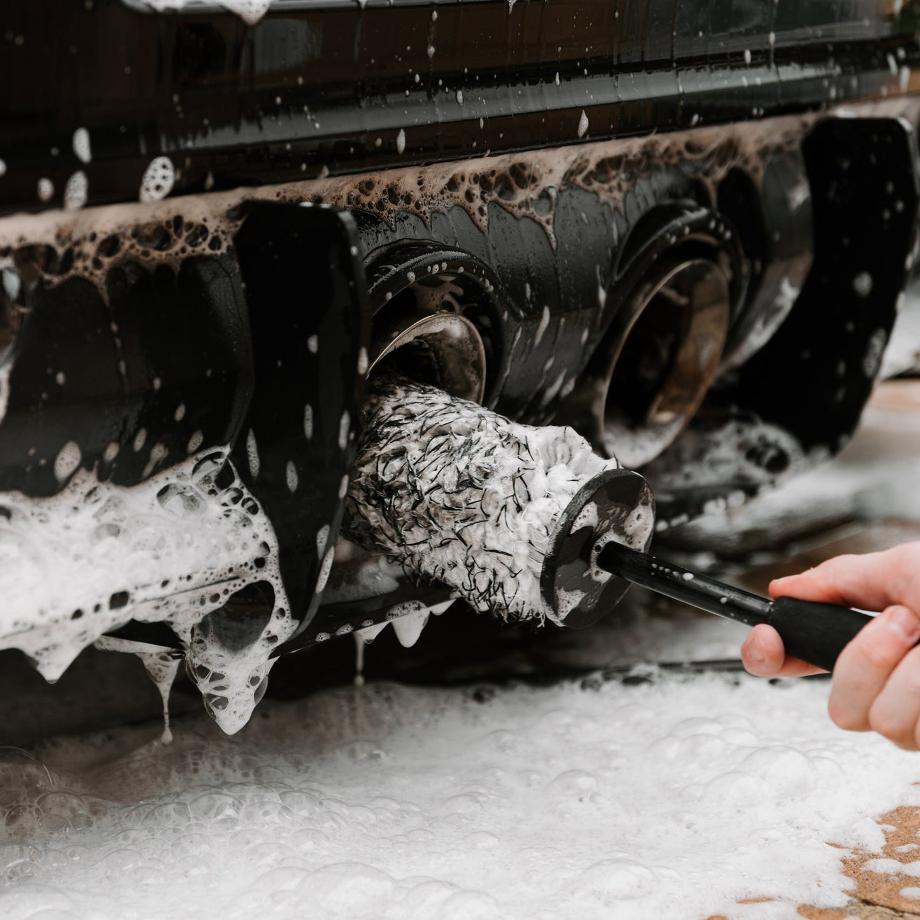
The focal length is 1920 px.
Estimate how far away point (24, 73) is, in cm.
66.9
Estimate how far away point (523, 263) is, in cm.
86.0
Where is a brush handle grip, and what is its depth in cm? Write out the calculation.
Location: (815, 629)
Edges: (766, 618), (854, 636)
Apparent size = √((854 − 766)² + (636 − 618)²) = 90 px
Physical size ≈ 3.2 cm
Depth = focal length × physical size ÷ apparent size = 1920 × 3.2 ÷ 90 = 68.3 cm
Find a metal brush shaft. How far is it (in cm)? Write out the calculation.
Location: (744, 607)
Edges: (599, 556), (849, 640)
Apparent size = √((849 − 599)² + (640 − 556)²) = 264 px
Physical size ≈ 9.7 cm
Depth = focal length × physical size ÷ apparent size = 1920 × 9.7 ÷ 264 = 70.5 cm
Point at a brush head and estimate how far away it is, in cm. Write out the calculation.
Location: (586, 541)
Edges: (558, 622), (630, 471)
Apparent size = √((630 − 558)² + (622 − 471)²) = 167 px
Physical size ≈ 6.6 cm
Depth = focal length × physical size ÷ apparent size = 1920 × 6.6 ÷ 167 = 75.9 cm
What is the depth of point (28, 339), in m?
0.698
